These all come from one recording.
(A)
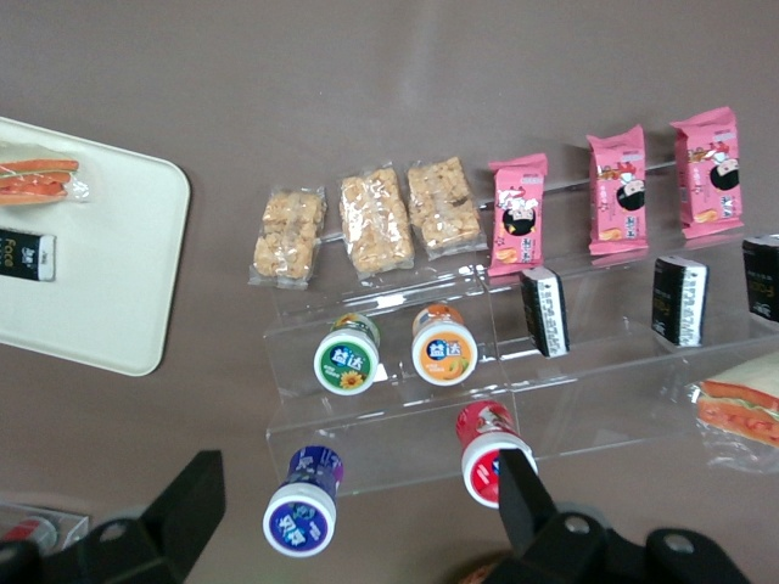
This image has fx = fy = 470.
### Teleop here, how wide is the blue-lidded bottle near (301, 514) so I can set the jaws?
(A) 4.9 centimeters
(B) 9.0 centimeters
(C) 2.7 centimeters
(A)

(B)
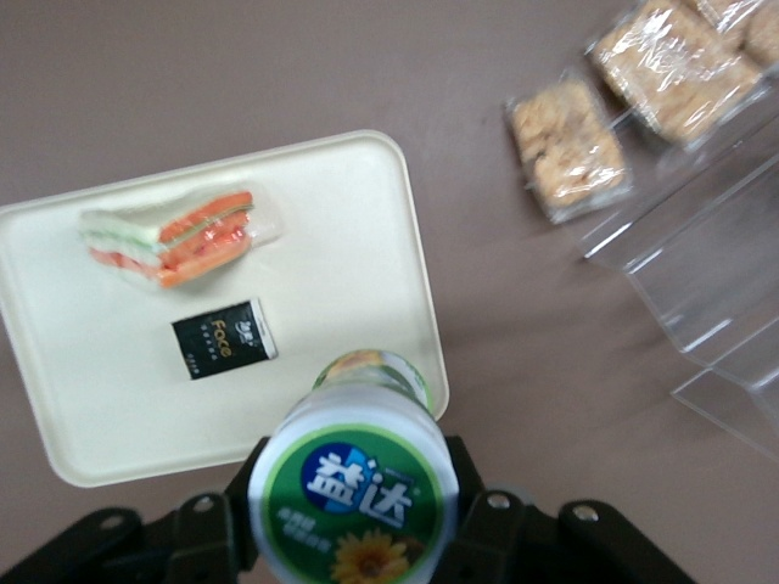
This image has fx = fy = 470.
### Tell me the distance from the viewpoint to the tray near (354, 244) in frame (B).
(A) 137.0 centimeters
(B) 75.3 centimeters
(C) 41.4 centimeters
(C)

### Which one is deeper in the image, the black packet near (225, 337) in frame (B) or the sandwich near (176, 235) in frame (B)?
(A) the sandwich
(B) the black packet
(B)

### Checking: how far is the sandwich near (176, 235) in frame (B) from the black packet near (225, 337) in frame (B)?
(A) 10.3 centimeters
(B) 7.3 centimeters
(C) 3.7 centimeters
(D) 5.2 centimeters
(A)

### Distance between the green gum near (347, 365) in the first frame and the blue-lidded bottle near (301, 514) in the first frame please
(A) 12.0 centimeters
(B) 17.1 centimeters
(A)

